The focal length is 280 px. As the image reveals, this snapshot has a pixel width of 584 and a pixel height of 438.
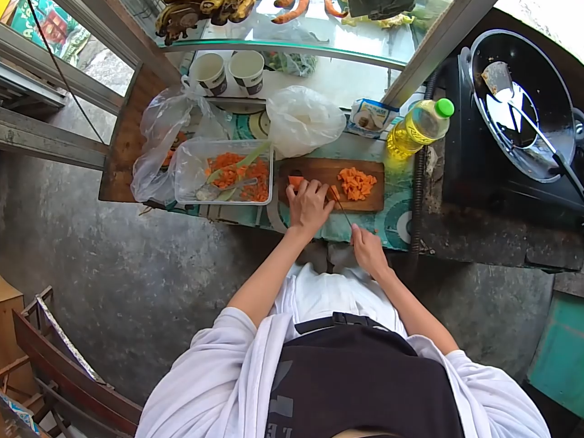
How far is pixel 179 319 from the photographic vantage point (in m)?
1.419

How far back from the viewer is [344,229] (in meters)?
0.625

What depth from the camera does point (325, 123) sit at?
509mm

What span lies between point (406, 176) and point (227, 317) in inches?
19.65

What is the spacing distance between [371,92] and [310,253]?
0.844 metres

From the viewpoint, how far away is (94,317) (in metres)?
1.473

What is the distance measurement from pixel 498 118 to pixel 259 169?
2.190 meters

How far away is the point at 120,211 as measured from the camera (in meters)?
1.465

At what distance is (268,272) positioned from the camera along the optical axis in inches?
17.76

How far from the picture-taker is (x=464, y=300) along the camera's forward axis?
137.7cm

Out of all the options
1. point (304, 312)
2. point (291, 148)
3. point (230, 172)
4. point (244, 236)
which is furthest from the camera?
point (244, 236)

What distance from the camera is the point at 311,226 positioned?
0.530 meters

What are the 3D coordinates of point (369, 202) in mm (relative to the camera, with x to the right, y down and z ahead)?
(172, -37, 601)

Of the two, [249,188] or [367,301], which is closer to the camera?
[367,301]

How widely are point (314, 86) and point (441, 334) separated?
0.569m

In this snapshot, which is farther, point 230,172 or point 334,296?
point 230,172

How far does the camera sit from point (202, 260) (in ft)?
4.653

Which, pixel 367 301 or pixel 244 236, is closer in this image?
pixel 367 301

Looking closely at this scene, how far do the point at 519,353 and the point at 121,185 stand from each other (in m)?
2.473

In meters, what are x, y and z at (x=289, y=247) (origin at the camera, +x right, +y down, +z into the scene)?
(-0.004, 0.051, 0.498)

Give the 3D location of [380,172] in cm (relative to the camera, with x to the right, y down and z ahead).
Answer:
(19.9, -10.4, 60.2)

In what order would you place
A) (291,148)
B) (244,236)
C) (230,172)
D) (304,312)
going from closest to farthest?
(304,312) → (291,148) → (230,172) → (244,236)

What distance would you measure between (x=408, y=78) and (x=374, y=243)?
31.7 centimetres
